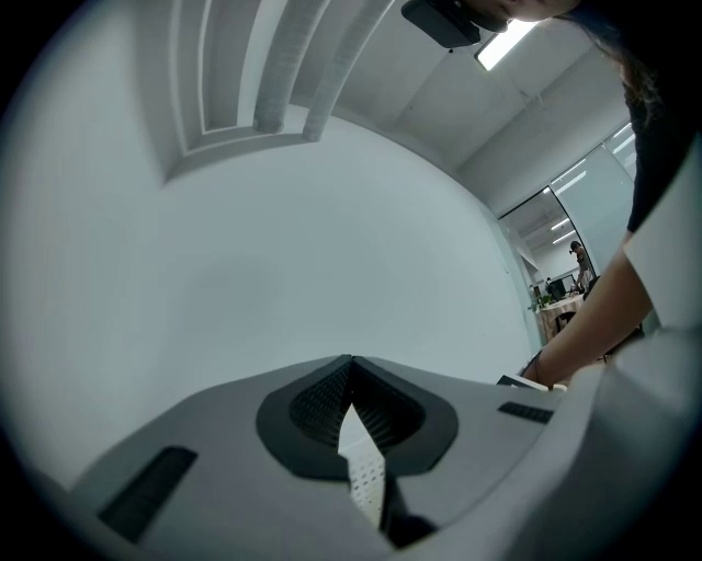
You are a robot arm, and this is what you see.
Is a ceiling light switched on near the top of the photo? Yes, it is lit.
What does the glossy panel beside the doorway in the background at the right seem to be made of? It seems to be made of glass.
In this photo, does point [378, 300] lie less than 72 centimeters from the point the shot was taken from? yep
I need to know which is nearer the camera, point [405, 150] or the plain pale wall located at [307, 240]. the plain pale wall located at [307, 240]
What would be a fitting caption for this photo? A fisheye view from a gripper facing a blank pale wall, with a person's arm at the right.
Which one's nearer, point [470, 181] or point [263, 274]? point [263, 274]
